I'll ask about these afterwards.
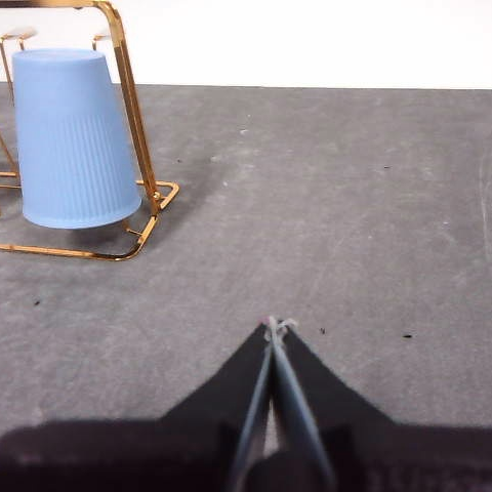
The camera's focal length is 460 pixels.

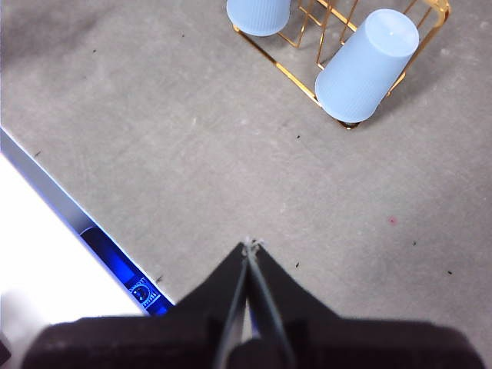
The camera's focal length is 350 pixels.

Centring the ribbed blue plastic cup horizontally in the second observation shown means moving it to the left.
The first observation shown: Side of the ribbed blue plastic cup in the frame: left.
